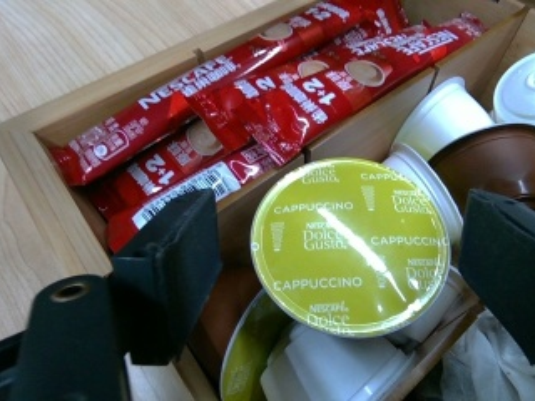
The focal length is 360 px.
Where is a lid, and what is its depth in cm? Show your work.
Position in the image: (351, 253)
Endpoints: (281, 179), (417, 315)
Apparent span = √((417 − 281)² + (315 − 179)²) = 192 px
Real span ≈ 5.2 cm
Depth = focal length × real span ÷ apparent span = 360 × 5.2 ÷ 192 = 9.8 cm
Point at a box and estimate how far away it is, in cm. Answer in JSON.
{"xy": [530, 25], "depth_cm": 17.3}
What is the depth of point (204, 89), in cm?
13.4
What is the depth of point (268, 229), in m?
0.098
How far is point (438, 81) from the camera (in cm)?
15.5
